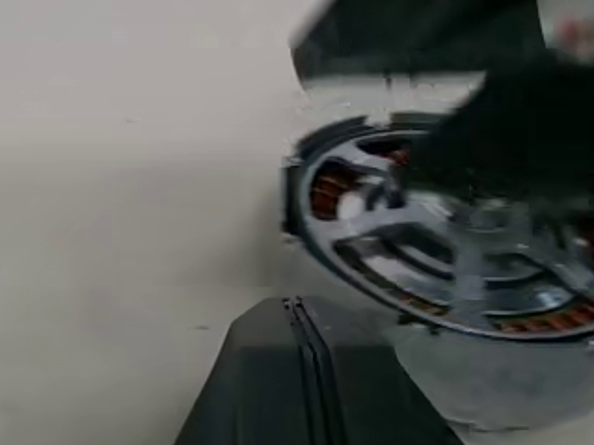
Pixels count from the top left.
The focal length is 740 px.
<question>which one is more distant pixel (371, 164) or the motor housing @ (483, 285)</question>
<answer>pixel (371, 164)</answer>
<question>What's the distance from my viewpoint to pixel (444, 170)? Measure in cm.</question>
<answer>13.4</answer>
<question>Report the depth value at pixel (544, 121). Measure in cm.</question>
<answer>12.1</answer>
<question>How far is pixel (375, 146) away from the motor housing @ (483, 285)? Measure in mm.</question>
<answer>52</answer>
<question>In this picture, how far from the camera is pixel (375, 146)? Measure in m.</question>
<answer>0.192</answer>
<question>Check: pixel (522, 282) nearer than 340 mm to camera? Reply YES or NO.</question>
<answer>YES</answer>
